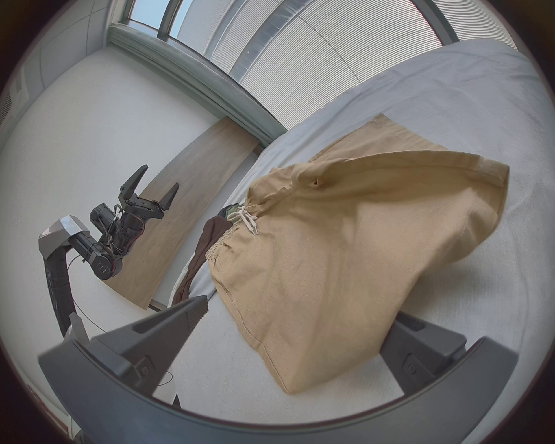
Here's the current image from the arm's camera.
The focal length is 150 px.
I'm trying to tell which is farther from the camera, the spot at pixel (x=301, y=348) or the spot at pixel (x=310, y=241). Format: JSON
=> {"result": "spot at pixel (x=310, y=241)"}
Please tell me the depth of the spot at pixel (x=153, y=130) as seen from the camera. Measure in centimetres. Format: JSON
=> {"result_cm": 80.2}
From this vantage point, how far off is the spot at pixel (x=199, y=344)? Measure in centimetres. Format: JSON
=> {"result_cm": 24.3}
